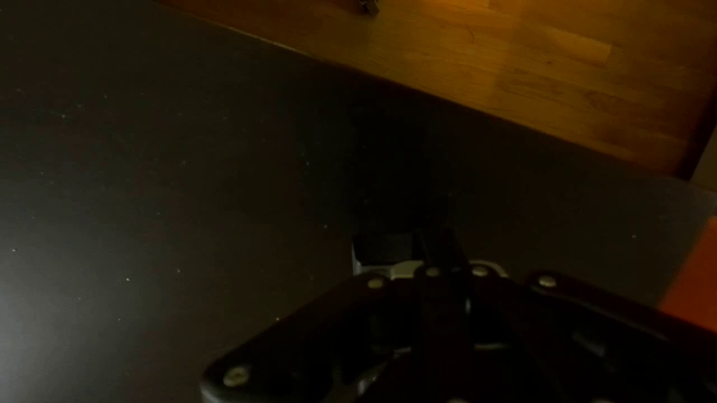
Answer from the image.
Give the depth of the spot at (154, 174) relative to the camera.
18.1 cm
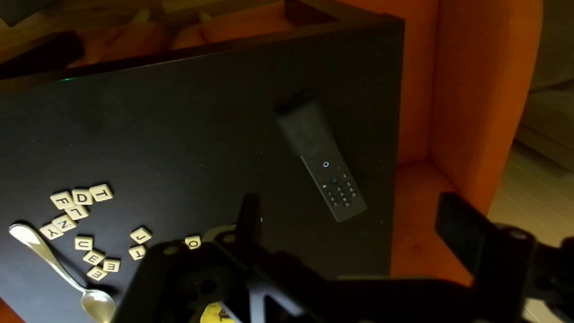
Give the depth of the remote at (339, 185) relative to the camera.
41.0 cm
